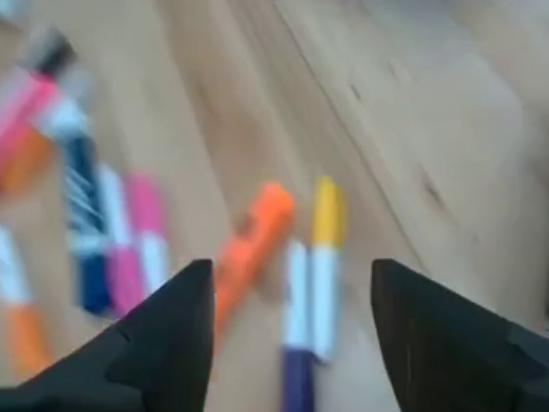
I want to know the distance between the gripper fingertips and the pink marker located at (x=144, y=195). Use cm. Roughly is fine. Digits only.

17

State whether the yellow-capped marker located at (x=331, y=211) appears left or right of the gripper.

right

How far is the orange highlighter located at (x=261, y=232) from where the fingertips are (cm)? Roughly is fine. Digits only.

13

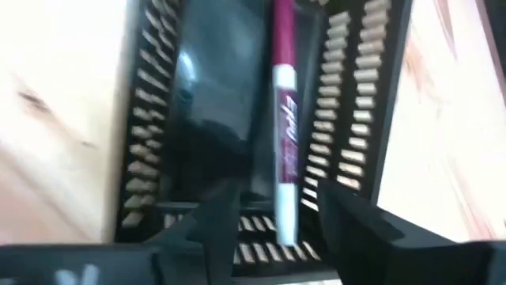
I want to know the distance between the gripper fingertips and the purple marker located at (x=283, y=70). Use cm. Roughly is fine. Digits only.

6

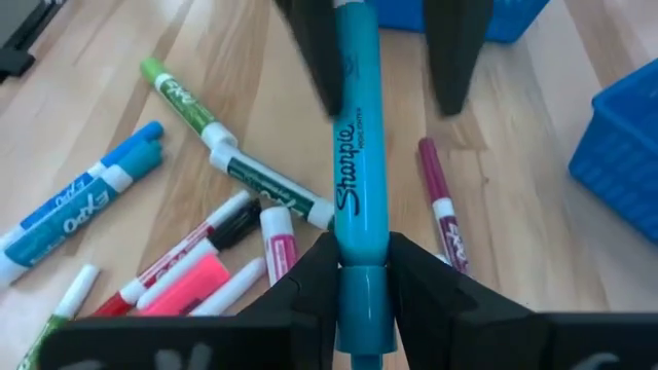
I want to know the distance between the gripper fingertips and the blue basket located at (x=613, y=164). Use cm. Roughly is fine. Digits only.

16

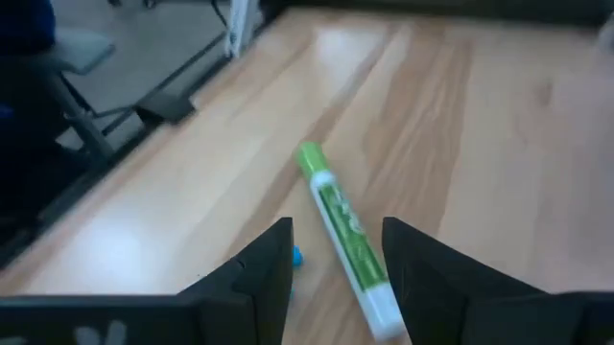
I want to know the distance between the gripper fingertips and the green cap. Use cm. Roughly is fine. Digits only.

9

